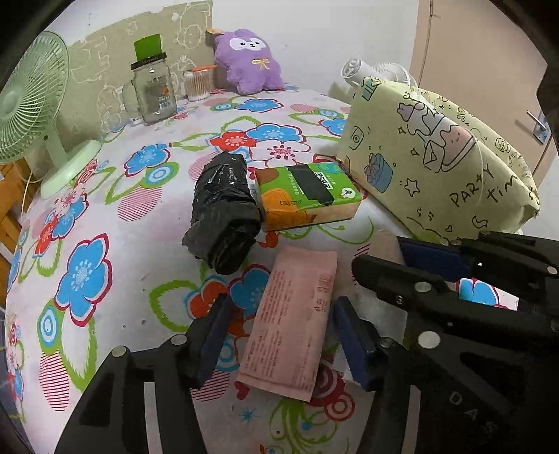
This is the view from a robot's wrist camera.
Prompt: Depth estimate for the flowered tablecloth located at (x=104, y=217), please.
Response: 168 mm

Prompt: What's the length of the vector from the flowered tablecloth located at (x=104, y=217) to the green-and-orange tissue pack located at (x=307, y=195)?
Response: 205 mm

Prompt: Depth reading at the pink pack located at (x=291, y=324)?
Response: 109 mm

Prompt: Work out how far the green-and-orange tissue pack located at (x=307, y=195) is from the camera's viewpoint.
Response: 146 mm

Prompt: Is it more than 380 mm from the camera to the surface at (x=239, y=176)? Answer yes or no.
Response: no

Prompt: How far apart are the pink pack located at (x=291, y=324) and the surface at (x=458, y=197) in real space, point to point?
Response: 130 mm

